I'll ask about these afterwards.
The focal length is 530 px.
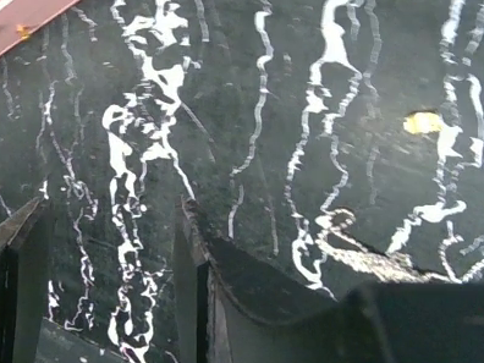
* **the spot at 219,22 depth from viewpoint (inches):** 11.7
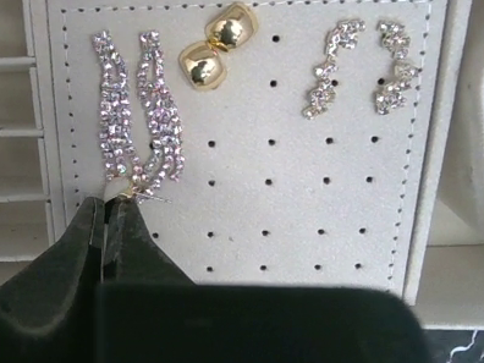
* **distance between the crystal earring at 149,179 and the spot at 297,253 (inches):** 2.0
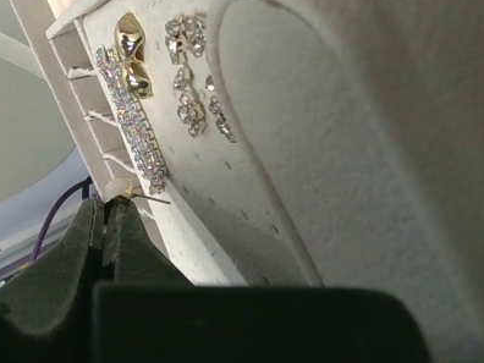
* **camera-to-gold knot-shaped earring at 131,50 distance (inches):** 5.0
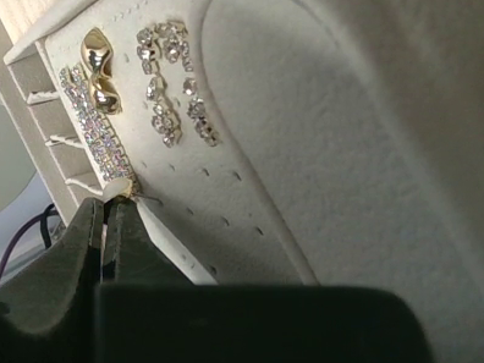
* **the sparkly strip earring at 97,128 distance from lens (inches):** 5.9
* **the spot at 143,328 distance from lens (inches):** 1.3
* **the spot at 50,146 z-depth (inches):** 8.9
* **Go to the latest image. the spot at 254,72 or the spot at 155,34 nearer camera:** spot at 254,72
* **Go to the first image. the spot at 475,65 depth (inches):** 10.4
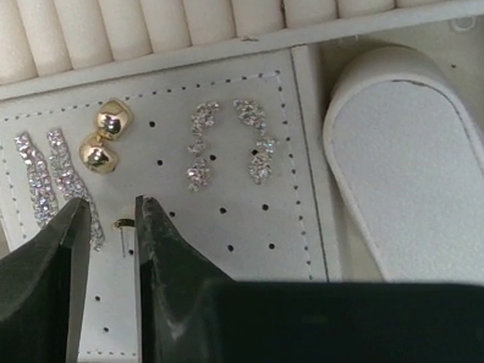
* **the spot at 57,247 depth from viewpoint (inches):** 4.3
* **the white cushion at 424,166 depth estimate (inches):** 5.2
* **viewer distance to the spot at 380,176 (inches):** 5.3
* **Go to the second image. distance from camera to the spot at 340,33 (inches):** 5.5
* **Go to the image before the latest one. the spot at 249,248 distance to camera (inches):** 4.4
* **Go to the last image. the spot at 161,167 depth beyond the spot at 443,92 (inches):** 1.2
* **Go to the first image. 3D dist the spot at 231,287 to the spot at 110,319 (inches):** 14.5
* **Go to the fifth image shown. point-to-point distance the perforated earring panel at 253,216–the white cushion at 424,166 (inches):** 1.9
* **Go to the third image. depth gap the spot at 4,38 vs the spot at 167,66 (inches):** 3.7
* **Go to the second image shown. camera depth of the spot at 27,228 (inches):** 6.4
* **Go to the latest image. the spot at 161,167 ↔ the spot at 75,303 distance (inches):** 1.8
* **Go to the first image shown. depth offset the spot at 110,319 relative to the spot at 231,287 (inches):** 13.4
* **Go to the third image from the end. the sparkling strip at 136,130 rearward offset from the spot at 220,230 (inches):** 0.8
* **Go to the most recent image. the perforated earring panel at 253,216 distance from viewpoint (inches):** 6.1
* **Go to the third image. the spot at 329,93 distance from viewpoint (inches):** 2.1
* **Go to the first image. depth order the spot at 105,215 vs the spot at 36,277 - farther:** spot at 105,215
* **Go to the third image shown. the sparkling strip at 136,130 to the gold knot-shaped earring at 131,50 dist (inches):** 1.3
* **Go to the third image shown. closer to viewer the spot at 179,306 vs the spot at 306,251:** spot at 179,306
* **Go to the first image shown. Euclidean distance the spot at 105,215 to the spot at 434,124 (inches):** 8.9
